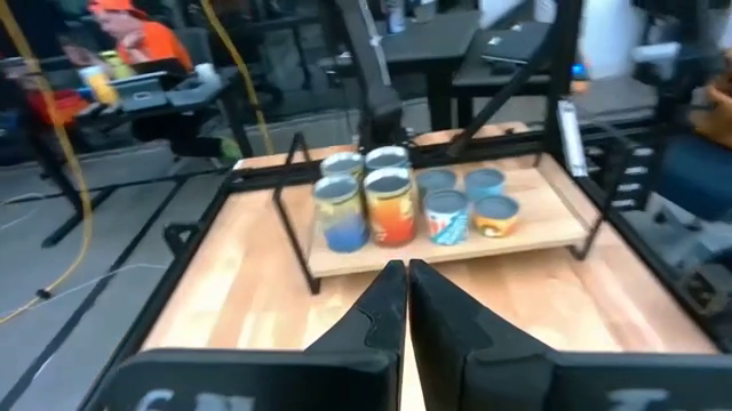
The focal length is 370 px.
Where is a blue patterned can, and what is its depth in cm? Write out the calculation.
Pixel: (446, 201)
Endpoints: (446, 190), (446, 244)
Span in the image = 244 − 190 = 54 px
Actual span ≈ 8.2 cm
Distance from the camera = focal length × actual span ÷ span in the image = 370 × 8.2 ÷ 54 = 56.2 cm
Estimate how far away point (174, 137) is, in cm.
263.2
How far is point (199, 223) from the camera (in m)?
0.728
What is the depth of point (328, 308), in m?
0.536
